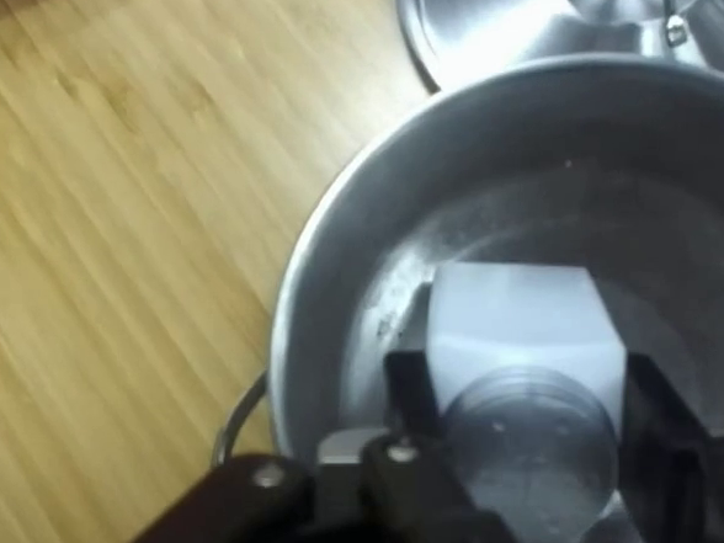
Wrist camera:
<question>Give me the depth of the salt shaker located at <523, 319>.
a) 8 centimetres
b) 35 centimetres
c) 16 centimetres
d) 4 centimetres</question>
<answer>c</answer>
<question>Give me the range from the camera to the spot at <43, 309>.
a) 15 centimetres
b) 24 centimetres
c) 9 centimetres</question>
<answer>b</answer>
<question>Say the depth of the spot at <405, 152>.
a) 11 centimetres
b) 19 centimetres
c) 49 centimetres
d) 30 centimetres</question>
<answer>b</answer>
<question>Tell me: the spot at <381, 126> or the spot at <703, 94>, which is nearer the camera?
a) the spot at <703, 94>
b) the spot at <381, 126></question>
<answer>a</answer>
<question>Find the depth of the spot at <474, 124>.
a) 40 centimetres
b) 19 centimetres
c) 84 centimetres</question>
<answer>b</answer>
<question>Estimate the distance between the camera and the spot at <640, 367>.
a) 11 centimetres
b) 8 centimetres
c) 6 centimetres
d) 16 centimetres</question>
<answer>d</answer>
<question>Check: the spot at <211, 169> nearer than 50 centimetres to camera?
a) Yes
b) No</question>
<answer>a</answer>
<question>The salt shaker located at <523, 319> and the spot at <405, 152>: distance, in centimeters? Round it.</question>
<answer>4 centimetres.</answer>
